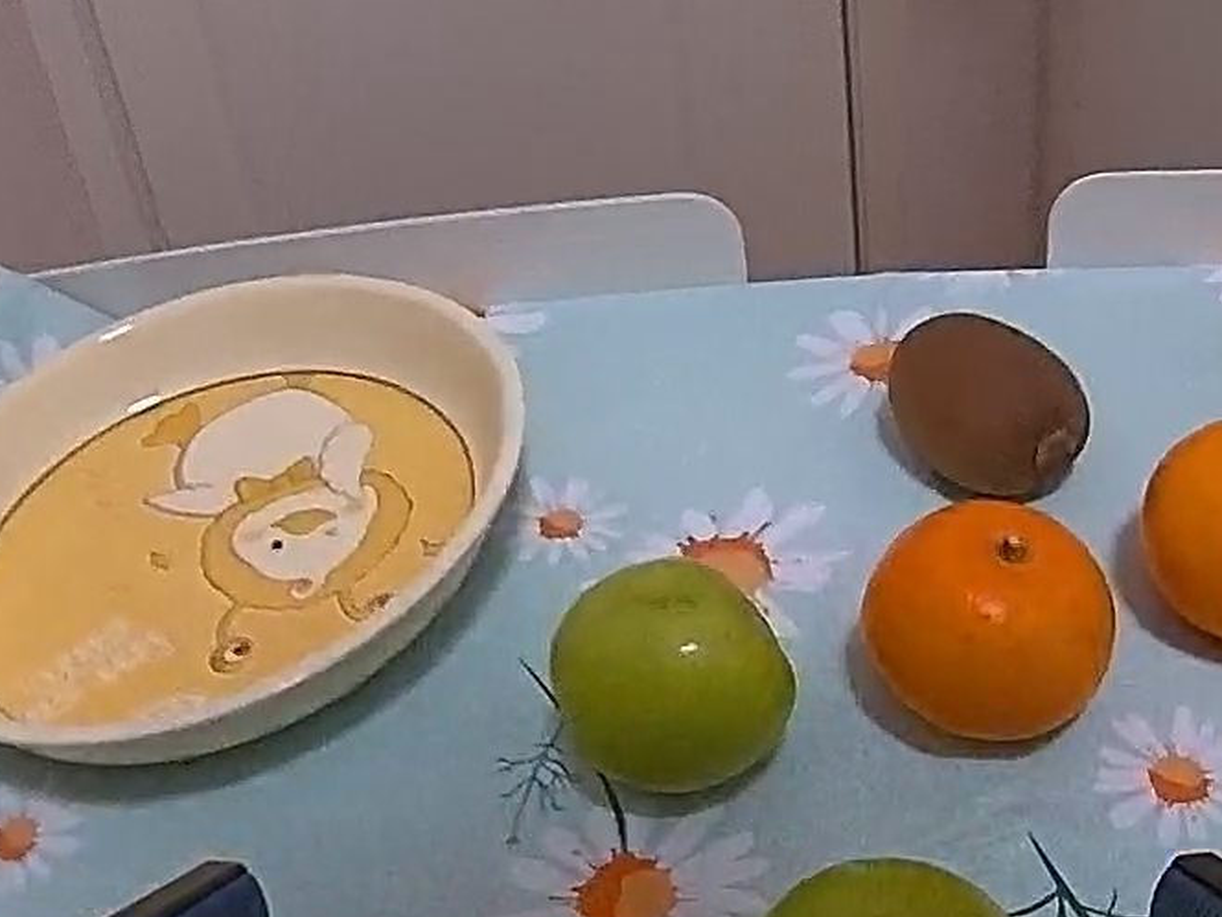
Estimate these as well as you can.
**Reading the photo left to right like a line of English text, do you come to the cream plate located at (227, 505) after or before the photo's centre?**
before

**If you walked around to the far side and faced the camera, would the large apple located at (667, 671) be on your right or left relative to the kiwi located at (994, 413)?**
right

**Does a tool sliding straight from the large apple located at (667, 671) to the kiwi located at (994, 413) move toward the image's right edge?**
yes

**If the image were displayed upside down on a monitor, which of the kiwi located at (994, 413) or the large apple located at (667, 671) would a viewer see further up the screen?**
the large apple

